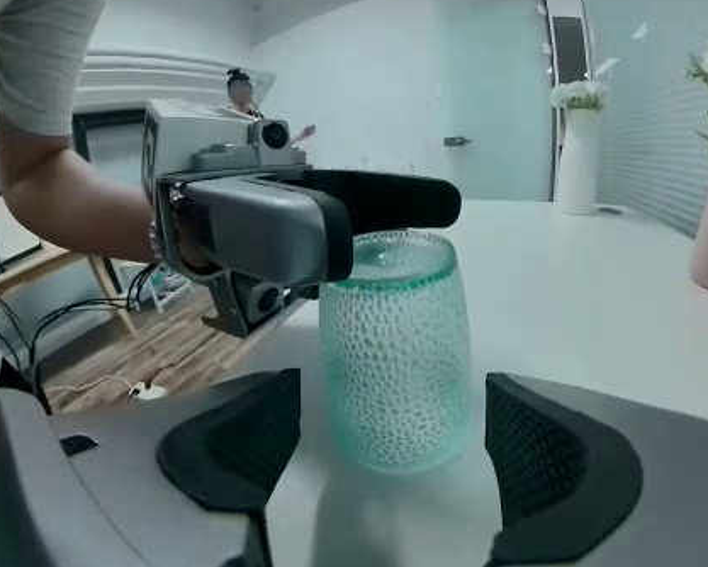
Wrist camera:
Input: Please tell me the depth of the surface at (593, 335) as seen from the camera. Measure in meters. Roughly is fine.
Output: It's roughly 0.16 meters from the lens.
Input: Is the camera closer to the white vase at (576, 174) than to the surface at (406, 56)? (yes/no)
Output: Yes
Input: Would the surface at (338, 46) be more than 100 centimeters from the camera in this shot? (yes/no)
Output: Yes
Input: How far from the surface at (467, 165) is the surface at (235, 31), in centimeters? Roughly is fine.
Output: Close to 292 centimeters.
